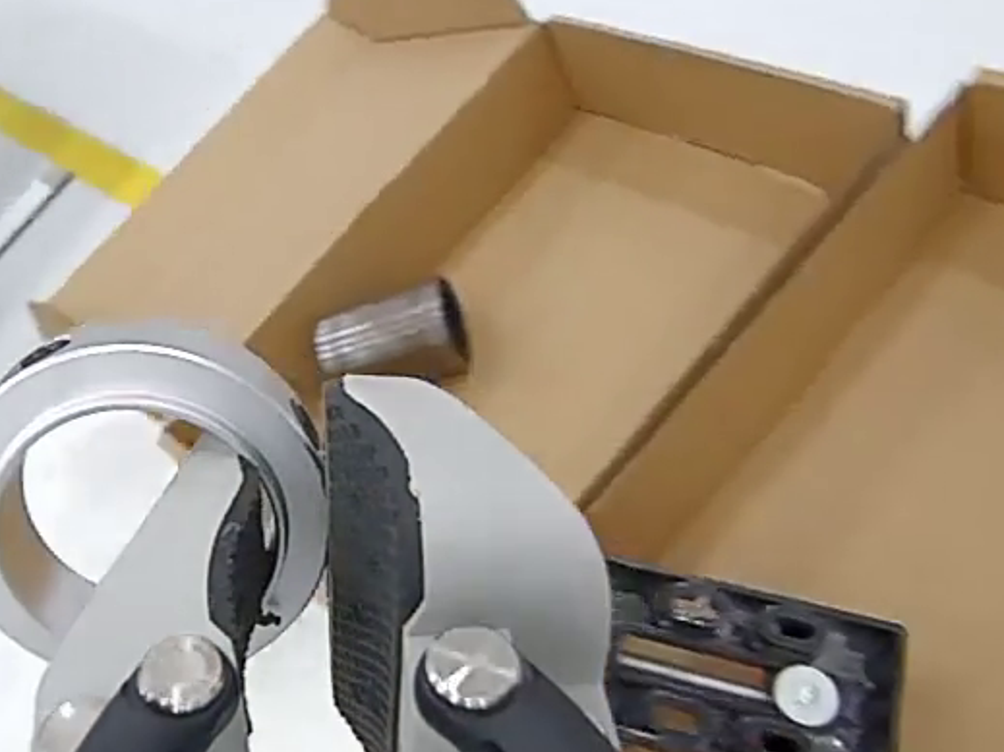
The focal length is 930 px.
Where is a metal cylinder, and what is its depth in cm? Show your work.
Position in the image: (403, 335)
Edges: (322, 370), (463, 321)
Apparent size = √((463 - 322)² + (370 - 321)²) = 149 px
True size ≈ 7.8 cm
Depth = focal length · true size / apparent size = 930 · 7.8 / 149 = 48.7 cm
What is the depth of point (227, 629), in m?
0.104
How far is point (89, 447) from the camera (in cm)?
61.5
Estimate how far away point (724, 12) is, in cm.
130.9
